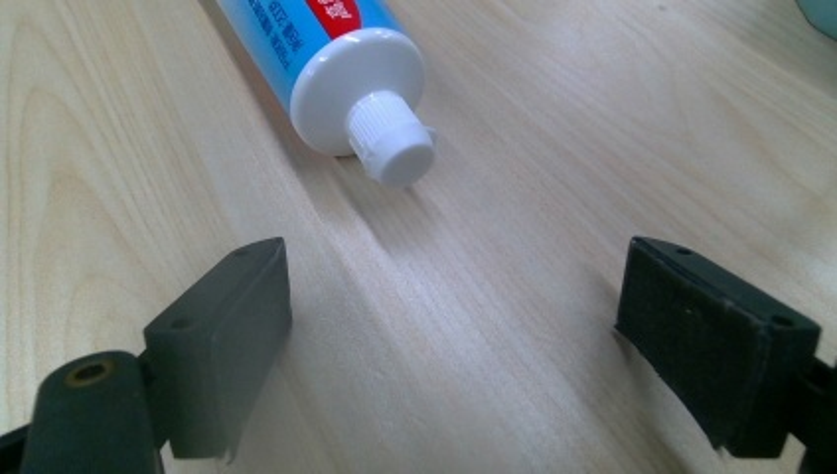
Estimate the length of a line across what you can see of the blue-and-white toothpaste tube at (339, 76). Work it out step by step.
Actual span: about 3.3 cm
Edge pixels: (287, 109), (405, 36)
Span in the image = sqrt((405 - 287)^2 + (109 - 36)^2) = 139 px
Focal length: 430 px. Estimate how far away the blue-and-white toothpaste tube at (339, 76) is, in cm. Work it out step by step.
Distance = focal length * actual span / span in the image = 430 * 3.3 / 139 = 10.2 cm
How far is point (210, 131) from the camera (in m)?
0.14
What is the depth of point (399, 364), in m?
0.10
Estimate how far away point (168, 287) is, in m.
0.11
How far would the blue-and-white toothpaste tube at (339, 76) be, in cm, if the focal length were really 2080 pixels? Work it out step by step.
Distance = focal length * actual span / span in the image = 2080 * 3.3 / 139 = 49.4 cm
